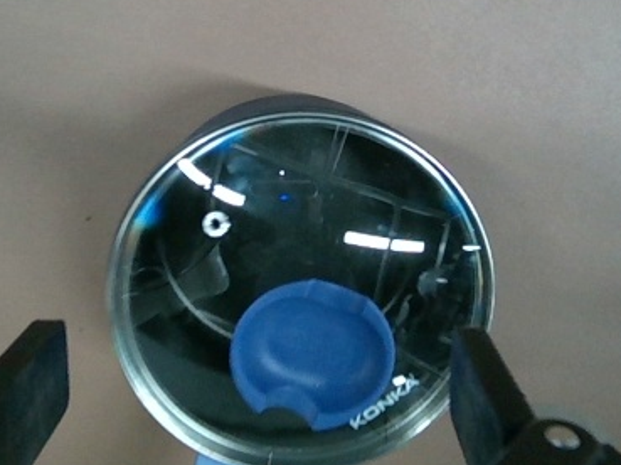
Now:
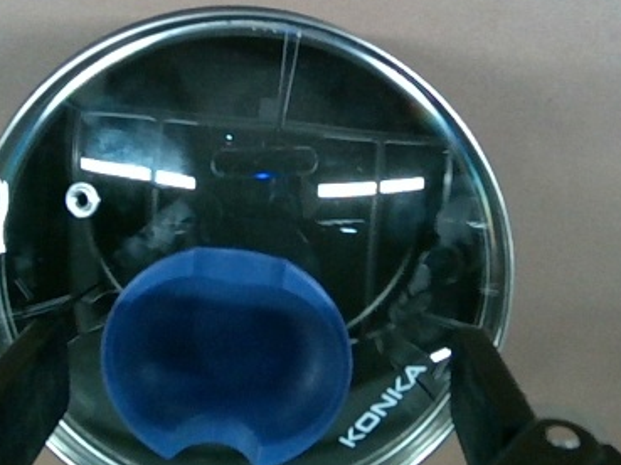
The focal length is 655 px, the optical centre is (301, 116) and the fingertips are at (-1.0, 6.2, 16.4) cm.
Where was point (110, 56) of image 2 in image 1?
[230, 134]
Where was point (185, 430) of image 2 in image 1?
[272, 396]
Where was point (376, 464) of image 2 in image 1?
[385, 439]
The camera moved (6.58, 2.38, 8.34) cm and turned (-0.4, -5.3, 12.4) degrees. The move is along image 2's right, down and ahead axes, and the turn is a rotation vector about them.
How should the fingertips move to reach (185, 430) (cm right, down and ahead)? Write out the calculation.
Match in image 1: (272, 396)
Lens distortion: small
Corrected for the turn = (272, 396) rotated by (0.4, 5.3, -12.4) degrees = (393, 385)
Parallax in x = 393 - 185 = 208 px
Pixels from centre = 393 - 301 = 92 px
Depth = (focal length * move right - pixels from centre * move ahead) / parallax = (655 * 6.58 - 92 * 8.34) / 208 = (4309.9 - 767.28) / 208 = 3542.62 / 208 = 17.0 cm
Right of the camera = (x - centre x) * depth / focal length = (185 - 301) * 17.0 / 655 = -3.0 cm
Down from the camera = (y - centre y) * depth / focal length = (430 - 116) * 17.0 / 655 = 8.1 cm
From the fingertips = (right, down, depth) - fingertips = (-3.0, 8.1, 17.0) - (-1.0, 6.2, 16.4) = (-2.0, 1.9, 0.6) cm
Between the fingers? no
